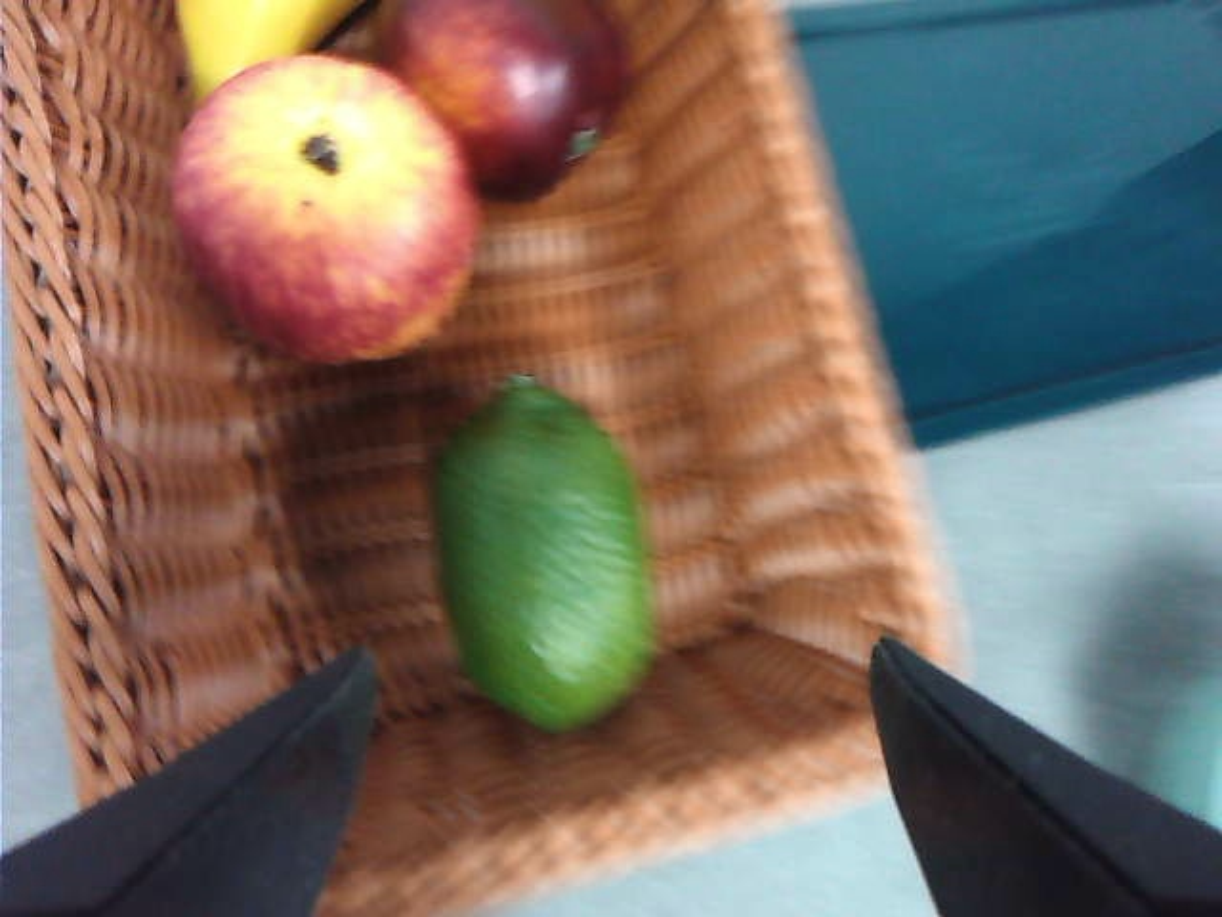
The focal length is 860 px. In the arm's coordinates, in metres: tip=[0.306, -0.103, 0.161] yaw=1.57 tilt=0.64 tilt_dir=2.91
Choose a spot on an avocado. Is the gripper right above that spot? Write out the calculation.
Avocado: at (545, 554)
Going straight down, the gripper lands at: (572, 676)
Offset right in the picture: about -0.007 m
Offset up in the picture: about 0.027 m
Picture right, in the arm's axes = (cos(yaw), sin(yaw)) = (cos(1.57), sin(1.57)) = (0.001, 1.000)
Picture up, in the arm's axes = (-sin(yaw), cos(yaw)) = (-1.000, 0.001)
Move = offset right * picture right + offset up * picture up = -0.007 * (0.001, 1.000) + 0.027 * (-1.000, 0.001) = (-0.027, -0.007) m
Target = tip + move = (0.306, -0.103) + (-0.027, -0.007) = (0.279, -0.110) m
Length of the move = sqrt((-0.027)^2 + (-0.007)^2) = 0.028 m
Lined up (within 0.02 m)? 0.028 >= 0.02, so no
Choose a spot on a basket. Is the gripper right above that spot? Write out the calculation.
Basket: at (764, 461)
Going straight down, the gripper lands at: (572, 676)
Offset right in the picture: about 0.058 m
Offset up in the picture: about 0.060 m
Picture right, in the arm's axes = (cos(yaw), sin(yaw)) = (cos(1.57), sin(1.57)) = (0.001, 1.000)
Picture up, in the arm's axes = (-sin(yaw), cos(yaw)) = (-1.000, 0.001)
Move = offset right * picture right + offset up * picture up = 0.058 * (0.001, 1.000) + 0.060 * (-1.000, 0.001) = (-0.060, 0.058) m
Target = tip + move = (0.306, -0.103) + (-0.060, 0.058) = (0.246, -0.045) m
Length of the move = sqrt((-0.060)^2 + 0.058^2) = 0.083 m
Lined up (within 0.02 m)? 0.083 >= 0.02, so no
